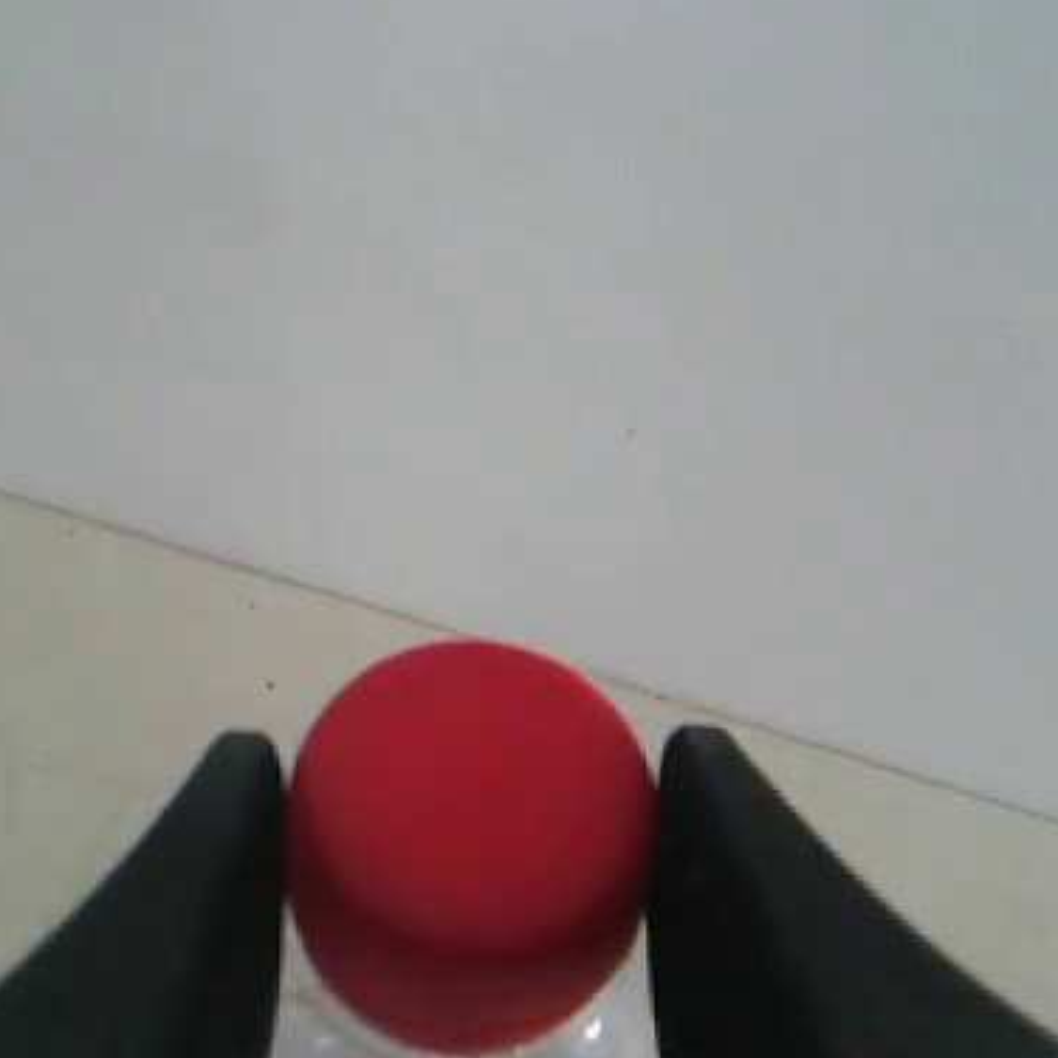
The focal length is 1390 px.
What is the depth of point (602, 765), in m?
0.11
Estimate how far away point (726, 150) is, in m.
0.28
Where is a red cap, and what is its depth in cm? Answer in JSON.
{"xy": [469, 785], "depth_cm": 11.0}
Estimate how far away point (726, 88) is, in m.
0.27
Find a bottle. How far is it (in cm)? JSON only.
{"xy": [509, 743], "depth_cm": 11.2}
